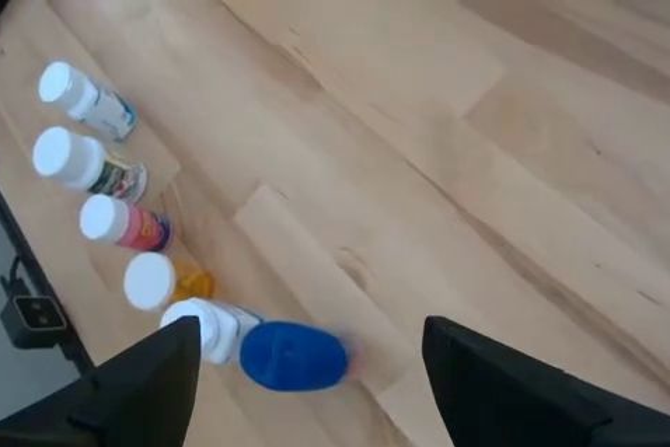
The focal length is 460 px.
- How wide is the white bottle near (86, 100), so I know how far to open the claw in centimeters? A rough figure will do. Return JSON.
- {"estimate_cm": 4}
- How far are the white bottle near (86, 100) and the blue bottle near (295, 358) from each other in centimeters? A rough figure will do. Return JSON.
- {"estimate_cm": 32}
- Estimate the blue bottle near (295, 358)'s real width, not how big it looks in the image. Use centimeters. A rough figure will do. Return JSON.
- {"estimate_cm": 4}
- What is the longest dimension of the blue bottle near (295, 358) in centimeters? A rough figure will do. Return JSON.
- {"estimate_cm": 6}
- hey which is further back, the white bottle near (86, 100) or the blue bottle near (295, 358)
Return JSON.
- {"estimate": "white bottle"}
